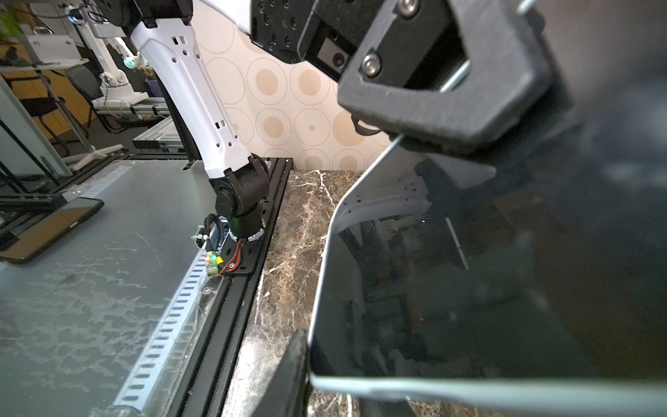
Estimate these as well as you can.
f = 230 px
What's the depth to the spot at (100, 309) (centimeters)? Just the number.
36.1

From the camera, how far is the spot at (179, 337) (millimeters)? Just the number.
332

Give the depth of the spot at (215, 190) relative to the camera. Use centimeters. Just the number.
38.7

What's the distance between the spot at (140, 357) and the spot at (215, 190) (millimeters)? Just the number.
235

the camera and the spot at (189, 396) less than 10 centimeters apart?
no

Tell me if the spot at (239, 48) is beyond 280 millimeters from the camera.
yes

